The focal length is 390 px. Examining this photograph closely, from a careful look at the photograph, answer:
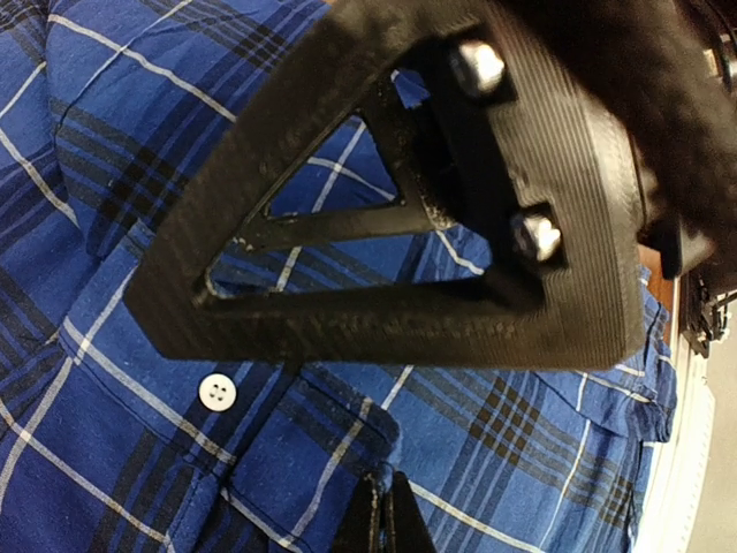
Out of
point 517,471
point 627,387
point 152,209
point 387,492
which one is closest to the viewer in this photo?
point 387,492

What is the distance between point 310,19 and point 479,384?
229 mm

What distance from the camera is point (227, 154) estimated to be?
0.142 ft

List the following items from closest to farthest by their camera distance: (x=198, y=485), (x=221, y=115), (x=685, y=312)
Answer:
1. (x=198, y=485)
2. (x=221, y=115)
3. (x=685, y=312)

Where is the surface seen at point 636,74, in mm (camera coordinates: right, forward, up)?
(28, 31, 23)

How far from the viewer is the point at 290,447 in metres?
0.119

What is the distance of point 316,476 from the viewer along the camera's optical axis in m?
0.115

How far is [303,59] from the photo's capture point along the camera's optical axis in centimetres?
3.7

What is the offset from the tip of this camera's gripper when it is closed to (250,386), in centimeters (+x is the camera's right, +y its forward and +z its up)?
(-4.5, 3.1, 2.0)

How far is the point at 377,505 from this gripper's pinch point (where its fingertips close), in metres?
0.016

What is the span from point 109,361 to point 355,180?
127mm

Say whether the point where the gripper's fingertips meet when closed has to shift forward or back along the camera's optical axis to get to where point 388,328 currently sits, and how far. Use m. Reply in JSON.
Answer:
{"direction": "back", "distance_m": 0.042}

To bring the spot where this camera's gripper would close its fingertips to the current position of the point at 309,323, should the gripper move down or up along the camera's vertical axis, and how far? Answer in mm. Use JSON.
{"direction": "up", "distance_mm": 48}

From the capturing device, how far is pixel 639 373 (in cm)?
20.8

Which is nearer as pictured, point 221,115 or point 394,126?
point 394,126

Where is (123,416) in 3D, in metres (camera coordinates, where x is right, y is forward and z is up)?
(-0.087, 0.108, -0.044)

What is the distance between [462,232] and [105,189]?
16.6 centimetres

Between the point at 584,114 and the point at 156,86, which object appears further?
the point at 156,86

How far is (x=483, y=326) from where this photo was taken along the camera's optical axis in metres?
0.049

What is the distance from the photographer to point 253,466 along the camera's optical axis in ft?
0.376

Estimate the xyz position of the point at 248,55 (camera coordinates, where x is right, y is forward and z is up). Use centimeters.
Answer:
(-6.7, 16.7, 11.9)

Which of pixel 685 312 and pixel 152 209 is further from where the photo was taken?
pixel 685 312

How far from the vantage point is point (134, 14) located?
0.435 feet

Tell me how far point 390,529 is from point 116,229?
0.443ft

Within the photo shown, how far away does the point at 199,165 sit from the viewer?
14.6cm

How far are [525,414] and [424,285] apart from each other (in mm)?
165

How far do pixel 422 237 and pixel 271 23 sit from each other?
5.95 inches
